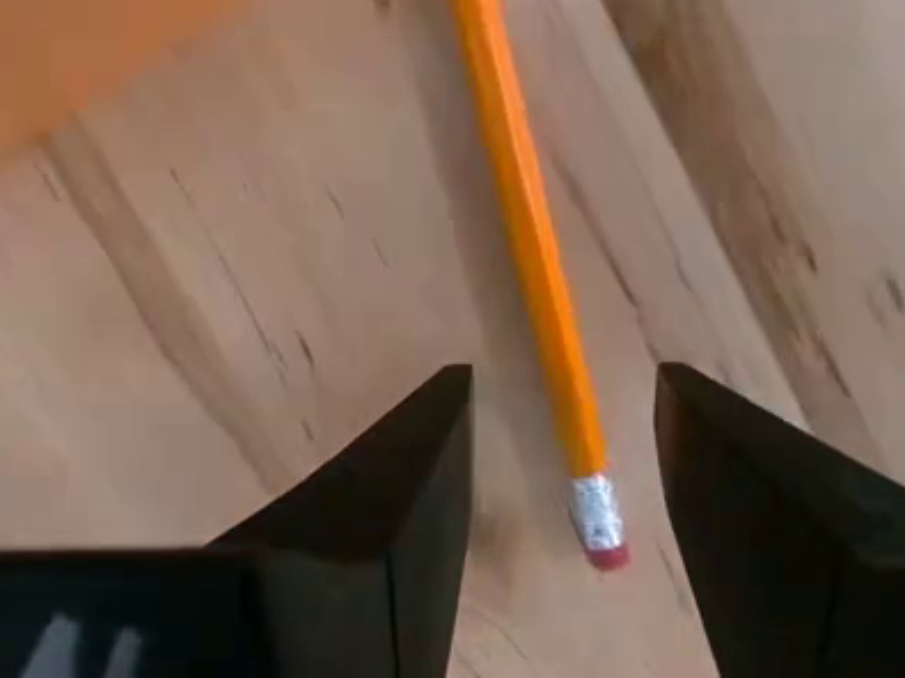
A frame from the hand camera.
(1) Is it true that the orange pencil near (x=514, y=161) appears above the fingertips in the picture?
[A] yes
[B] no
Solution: A
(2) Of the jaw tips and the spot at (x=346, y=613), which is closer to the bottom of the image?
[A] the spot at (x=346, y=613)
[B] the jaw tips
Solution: A
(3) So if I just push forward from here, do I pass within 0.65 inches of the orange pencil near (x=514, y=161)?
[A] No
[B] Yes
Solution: A
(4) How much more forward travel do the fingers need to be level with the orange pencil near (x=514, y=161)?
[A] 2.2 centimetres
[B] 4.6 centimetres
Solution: A
